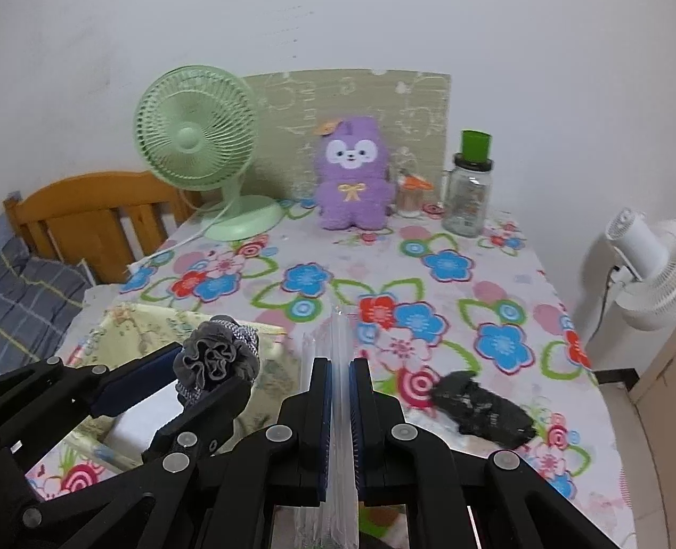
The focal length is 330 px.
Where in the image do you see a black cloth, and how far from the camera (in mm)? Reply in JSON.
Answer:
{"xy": [481, 409], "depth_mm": 265}

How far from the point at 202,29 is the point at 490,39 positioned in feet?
1.901

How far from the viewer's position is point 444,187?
665mm

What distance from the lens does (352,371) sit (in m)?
0.116

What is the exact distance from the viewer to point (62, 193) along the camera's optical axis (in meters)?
0.721

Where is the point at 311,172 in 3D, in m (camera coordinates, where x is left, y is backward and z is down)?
(0.058, -0.688, -0.221)

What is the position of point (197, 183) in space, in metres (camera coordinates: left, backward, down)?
(0.234, -0.499, -0.153)

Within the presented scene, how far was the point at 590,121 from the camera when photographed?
503mm

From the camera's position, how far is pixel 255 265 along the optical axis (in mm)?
514

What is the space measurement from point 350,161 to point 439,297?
0.288 meters

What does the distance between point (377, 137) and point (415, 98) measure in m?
0.118

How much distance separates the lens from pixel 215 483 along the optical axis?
6.2 cm

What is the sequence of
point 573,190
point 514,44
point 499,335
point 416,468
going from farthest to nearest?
point 573,190 > point 514,44 > point 499,335 > point 416,468

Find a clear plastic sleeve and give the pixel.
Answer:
(334, 507)

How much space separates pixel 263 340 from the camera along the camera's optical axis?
0.265 m

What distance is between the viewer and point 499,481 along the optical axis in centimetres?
5.7

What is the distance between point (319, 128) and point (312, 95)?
0.247ft

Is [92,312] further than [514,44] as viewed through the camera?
Yes

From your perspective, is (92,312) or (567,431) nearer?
(567,431)

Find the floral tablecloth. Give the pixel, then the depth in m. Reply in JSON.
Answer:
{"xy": [447, 294], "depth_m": 0.440}
